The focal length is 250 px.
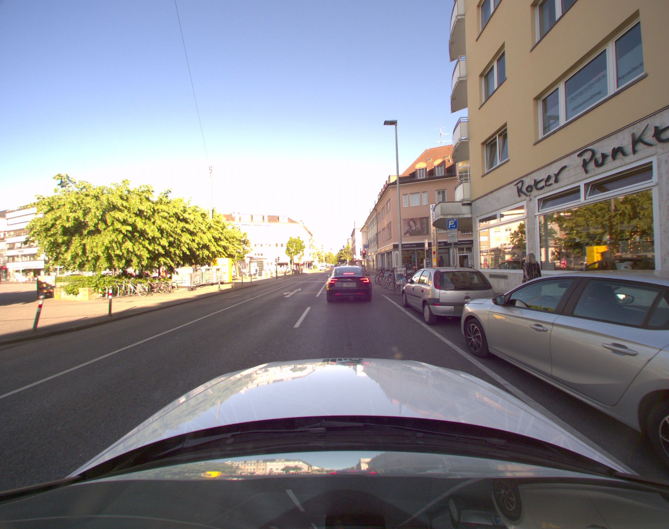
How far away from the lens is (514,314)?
322 cm

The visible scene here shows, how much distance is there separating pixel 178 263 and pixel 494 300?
75.4ft

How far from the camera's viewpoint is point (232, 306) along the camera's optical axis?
986 cm

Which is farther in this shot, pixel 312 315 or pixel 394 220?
pixel 394 220

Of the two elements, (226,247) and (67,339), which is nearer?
(67,339)

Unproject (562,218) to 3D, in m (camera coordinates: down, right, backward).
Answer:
(-2.80, 14.23, -15.95)

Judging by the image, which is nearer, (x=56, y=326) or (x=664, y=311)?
(x=664, y=311)

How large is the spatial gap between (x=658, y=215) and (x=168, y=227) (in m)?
20.7

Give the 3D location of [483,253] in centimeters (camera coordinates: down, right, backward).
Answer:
(-45, 694, -1203)

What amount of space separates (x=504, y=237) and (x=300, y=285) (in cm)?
1314

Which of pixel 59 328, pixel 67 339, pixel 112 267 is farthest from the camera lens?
pixel 112 267

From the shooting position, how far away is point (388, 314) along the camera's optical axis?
741 cm

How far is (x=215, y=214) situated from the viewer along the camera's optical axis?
25695mm

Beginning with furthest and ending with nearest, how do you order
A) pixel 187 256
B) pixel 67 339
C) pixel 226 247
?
pixel 226 247, pixel 187 256, pixel 67 339

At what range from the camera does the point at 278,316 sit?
7443 millimetres

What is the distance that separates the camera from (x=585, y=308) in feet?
8.38

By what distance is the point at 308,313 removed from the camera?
7.83 metres

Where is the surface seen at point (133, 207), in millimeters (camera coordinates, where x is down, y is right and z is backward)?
(-3248, -12272, -14959)

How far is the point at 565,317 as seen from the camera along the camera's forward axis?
8.42ft

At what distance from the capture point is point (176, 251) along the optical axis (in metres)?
17.9

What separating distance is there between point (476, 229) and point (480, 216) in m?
0.69

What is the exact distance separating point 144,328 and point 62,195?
43.5 ft

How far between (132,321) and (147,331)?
2284 millimetres
